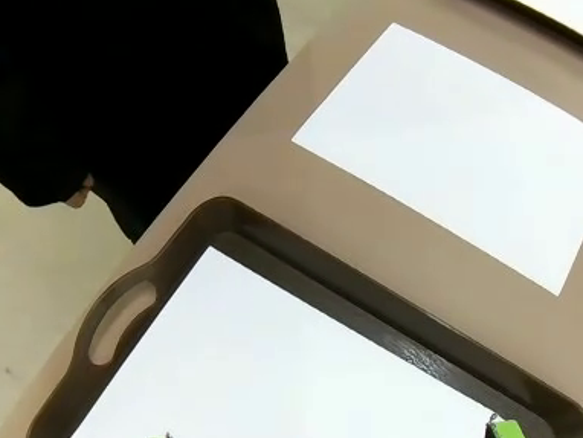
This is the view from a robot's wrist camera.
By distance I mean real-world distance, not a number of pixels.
what is distance between the spot at [280, 345] and the spot at [235, 432]
Use a full sentence.

Going straight from the spot at [280, 345] to the spot at [235, 432] covers 8.1 centimetres.

Range to the spot at [305, 281]? Use a full sentence.

Along the camera's viewing axis, the spot at [305, 281] is 47.1 centimetres out.

Where along the depth axis is the spot at [449, 267], counting from the camera? Use a full sentence.

The spot at [449, 267] sits 47.9 centimetres from the camera.

How far away from the viewer does the spot at [280, 345] sit? Use a full sentence.

Measured from the camera, the spot at [280, 345] is 44.7 centimetres away.

how far between the spot at [122, 290] and the spot at [305, 281]
Use a full sentence.

Between the spot at [122, 290] and the spot at [305, 281], the distance is 15.7 centimetres.

Depth reading at the spot at [235, 432]? Use a full sentence.

The depth of the spot at [235, 432] is 41.4 centimetres.

Can you tell if the spot at [122, 290] is more than 81 centimetres away from the camera? Yes or no?

No.

